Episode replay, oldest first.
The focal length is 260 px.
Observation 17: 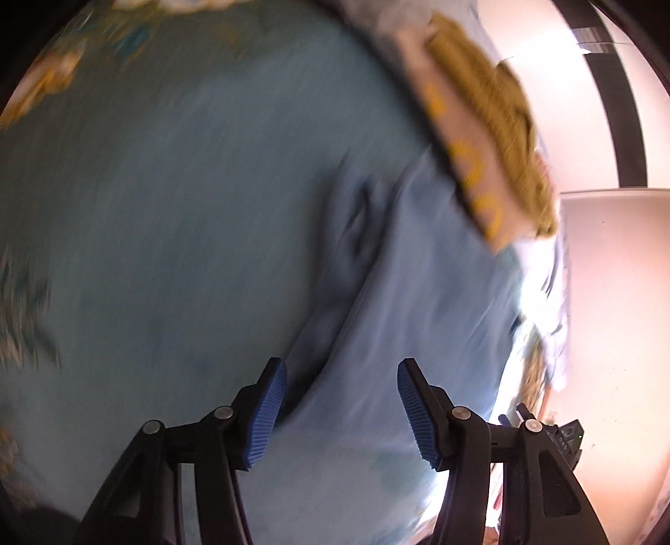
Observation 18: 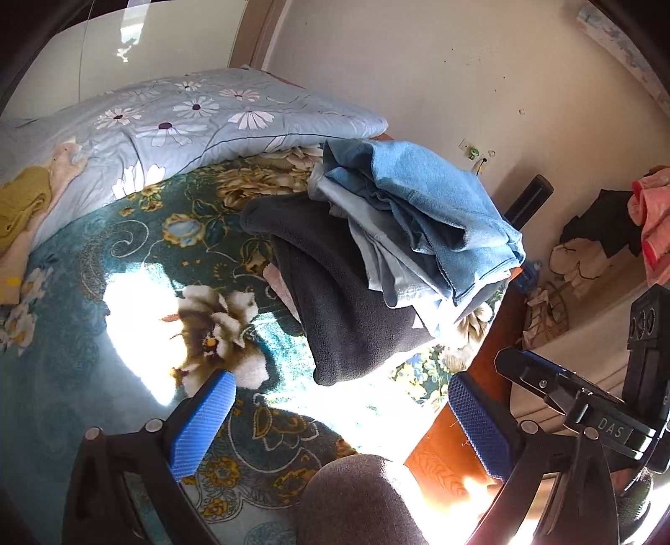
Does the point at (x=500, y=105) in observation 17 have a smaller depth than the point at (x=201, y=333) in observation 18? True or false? True.
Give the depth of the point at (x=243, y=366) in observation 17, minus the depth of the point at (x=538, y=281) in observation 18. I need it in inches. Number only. -51.8
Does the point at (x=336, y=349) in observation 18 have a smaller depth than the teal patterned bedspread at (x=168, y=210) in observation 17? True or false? False.
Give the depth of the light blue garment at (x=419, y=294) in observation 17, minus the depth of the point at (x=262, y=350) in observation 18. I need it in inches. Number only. -4.4
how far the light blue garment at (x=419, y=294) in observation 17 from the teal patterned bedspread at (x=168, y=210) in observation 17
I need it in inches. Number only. 7.0
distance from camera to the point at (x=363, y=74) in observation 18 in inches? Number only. 54.2
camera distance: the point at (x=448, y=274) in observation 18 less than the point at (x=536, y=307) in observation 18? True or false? True.
